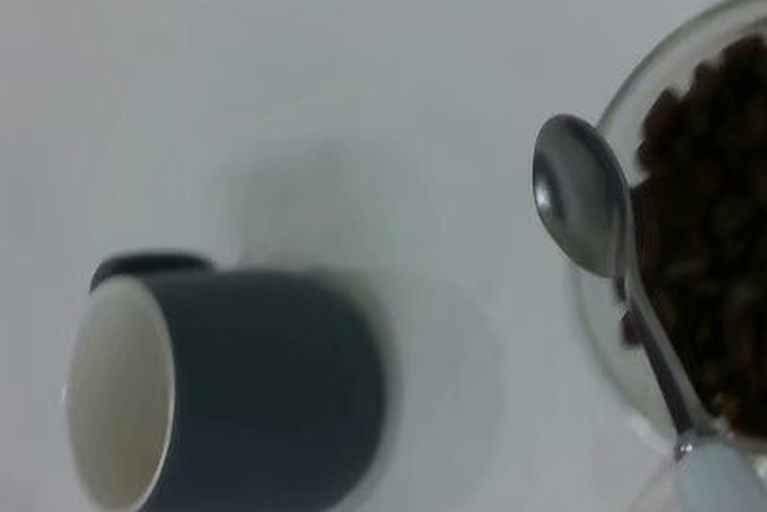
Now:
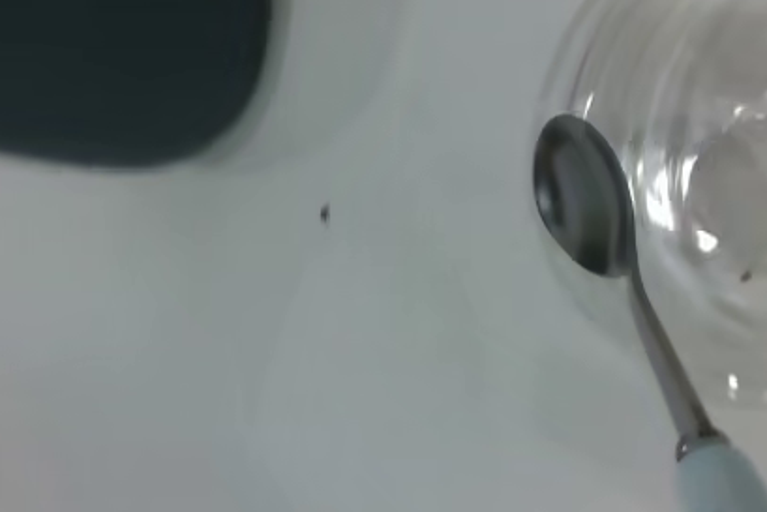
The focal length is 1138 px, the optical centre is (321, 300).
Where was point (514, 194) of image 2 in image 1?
out of view
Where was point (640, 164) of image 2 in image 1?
out of view
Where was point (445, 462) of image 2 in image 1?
out of view
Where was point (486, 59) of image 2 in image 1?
[568, 477]
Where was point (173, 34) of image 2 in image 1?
[318, 434]
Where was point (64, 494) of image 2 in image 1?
out of view
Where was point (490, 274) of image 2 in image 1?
out of view
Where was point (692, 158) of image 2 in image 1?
out of view
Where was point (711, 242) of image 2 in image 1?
out of view
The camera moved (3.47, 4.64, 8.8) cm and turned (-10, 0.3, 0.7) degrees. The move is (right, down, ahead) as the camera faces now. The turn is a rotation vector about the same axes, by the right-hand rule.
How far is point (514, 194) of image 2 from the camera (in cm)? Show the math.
In image 1: out of view, so can't triangulate
Depth by eye ≈ 25.3 cm
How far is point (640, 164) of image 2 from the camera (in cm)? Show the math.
In image 1: out of view, so can't triangulate
Depth by eye ≈ 22.7 cm
